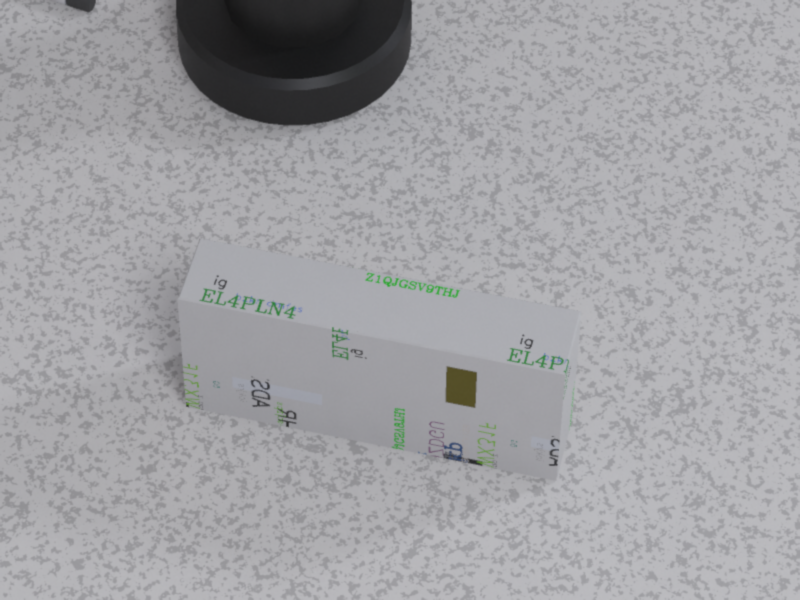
Compute the real length of the box.
A: 0.09 meters
B: 0.40 meters
C: 0.87 meters
D: 0.19 meters
D
I want to know how far the box is from the camera.
A: 0.68 meters
B: 1.40 meters
B
